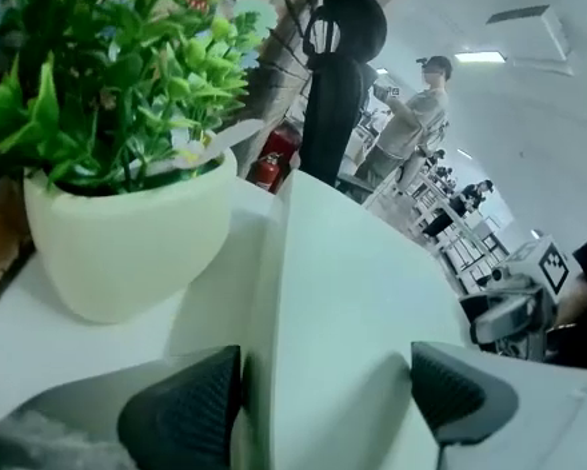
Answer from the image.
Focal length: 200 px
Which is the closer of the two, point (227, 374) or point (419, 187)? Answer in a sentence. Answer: Checking point (227, 374) against point (419, 187), the one with less depth is point (227, 374).
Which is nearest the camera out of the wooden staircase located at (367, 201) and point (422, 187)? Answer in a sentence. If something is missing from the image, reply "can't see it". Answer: can't see it
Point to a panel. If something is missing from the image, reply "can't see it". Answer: (346, 283)
